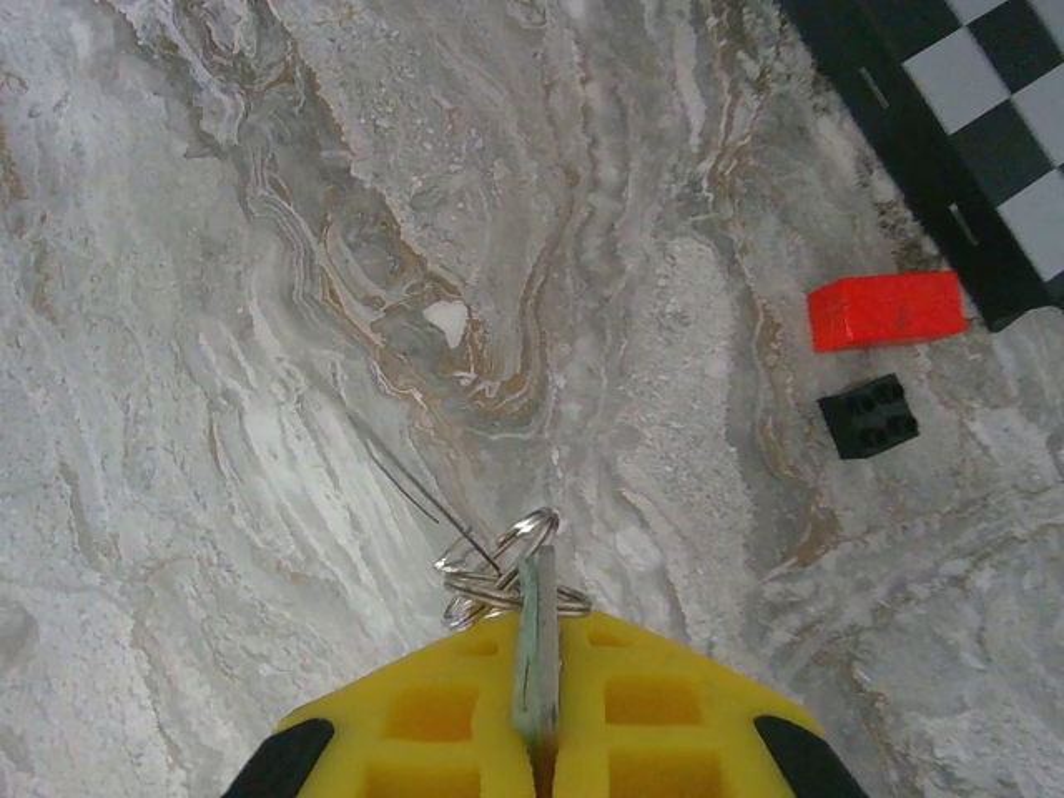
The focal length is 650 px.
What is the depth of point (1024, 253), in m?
0.294
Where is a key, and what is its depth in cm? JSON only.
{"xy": [529, 624], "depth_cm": 7.4}
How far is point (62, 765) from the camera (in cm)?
24.9
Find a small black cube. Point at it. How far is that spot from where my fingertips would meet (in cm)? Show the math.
Where the fingertips would meet: at (541, 645), depth ≈ 9.3 cm
Small black cube: at (868, 418), depth ≈ 29.7 cm
Ahead = object depth − fingertip depth = 29.7 − 9.3 = 20.4 cm
Right of the fingertips ≈ 15.3 cm
Down from the fingertips ≈ -2.7 cm
Total distance = √(ahead² + right² + down²) = √(20.4² + 15.3² + (-2.7)²) = 25.6 cm
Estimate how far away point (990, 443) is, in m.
0.325
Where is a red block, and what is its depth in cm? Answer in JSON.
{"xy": [885, 310], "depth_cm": 29.2}
